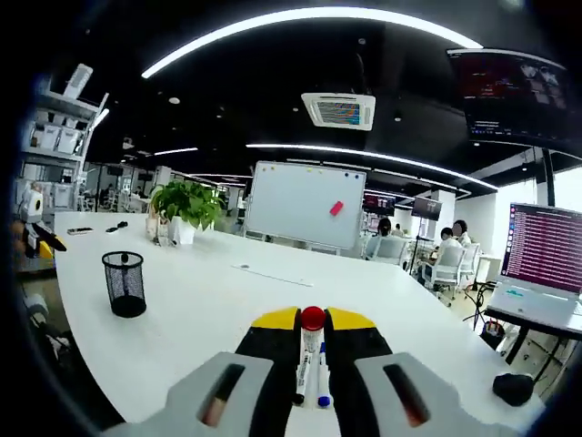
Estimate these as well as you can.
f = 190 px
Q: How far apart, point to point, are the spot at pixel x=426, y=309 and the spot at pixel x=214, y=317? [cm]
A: Estimated: 54.9 cm.
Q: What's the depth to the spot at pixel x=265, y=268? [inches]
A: The depth is 27.2 in.
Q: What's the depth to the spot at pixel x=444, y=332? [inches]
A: 11.8 in, roughly.
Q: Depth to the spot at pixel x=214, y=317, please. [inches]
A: The depth is 11.9 in.
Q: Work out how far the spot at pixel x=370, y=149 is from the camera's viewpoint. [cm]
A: Approximately 391.0 cm.
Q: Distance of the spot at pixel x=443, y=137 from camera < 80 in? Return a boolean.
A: false
